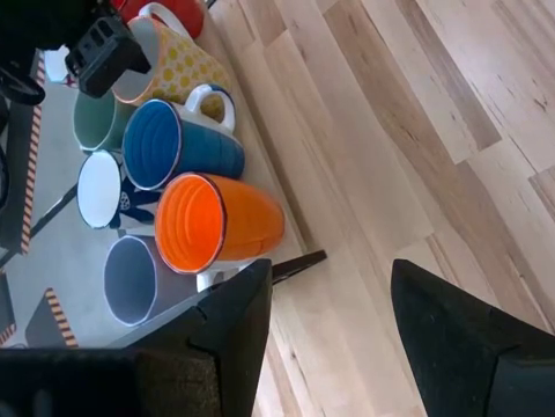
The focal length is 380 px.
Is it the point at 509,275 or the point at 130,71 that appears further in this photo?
the point at 130,71

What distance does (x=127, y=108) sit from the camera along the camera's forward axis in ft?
1.337

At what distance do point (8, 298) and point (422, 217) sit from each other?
9.257 ft

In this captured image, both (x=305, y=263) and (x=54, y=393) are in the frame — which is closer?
(x=54, y=393)

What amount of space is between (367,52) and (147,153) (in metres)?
0.250

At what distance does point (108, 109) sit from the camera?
444 millimetres

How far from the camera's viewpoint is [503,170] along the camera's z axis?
1.013ft

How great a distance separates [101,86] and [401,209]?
280 millimetres

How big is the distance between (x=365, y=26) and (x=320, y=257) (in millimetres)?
251

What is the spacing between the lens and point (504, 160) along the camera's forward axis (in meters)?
0.309

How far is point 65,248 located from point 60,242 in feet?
0.184

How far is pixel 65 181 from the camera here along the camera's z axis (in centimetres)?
208.3

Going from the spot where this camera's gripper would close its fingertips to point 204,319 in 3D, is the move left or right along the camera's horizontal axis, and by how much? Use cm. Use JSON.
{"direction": "left", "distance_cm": 3.1}

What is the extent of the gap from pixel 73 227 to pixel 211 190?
197.4cm

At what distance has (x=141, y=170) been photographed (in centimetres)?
37.6

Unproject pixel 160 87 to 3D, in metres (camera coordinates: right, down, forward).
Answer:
(-0.111, -0.115, 0.365)

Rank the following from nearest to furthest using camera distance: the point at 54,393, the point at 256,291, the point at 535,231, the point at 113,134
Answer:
the point at 54,393
the point at 256,291
the point at 535,231
the point at 113,134

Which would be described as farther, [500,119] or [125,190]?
[125,190]

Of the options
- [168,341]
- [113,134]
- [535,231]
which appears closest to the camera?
[168,341]

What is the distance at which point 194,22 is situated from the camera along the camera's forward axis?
18.35 inches

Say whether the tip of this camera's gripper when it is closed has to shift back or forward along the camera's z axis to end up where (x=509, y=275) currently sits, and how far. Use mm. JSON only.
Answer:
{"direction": "forward", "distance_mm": 193}

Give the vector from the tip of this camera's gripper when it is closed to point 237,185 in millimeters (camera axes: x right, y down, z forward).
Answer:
(-53, -40, 233)

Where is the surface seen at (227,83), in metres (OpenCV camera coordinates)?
(-0.057, -0.142, 0.435)

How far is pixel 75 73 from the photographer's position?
29.5 centimetres

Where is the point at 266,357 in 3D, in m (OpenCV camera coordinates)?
(-0.012, 0.177, 0.445)

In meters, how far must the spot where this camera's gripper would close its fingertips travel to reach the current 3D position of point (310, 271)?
0.312

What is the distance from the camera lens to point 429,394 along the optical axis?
0.081 meters
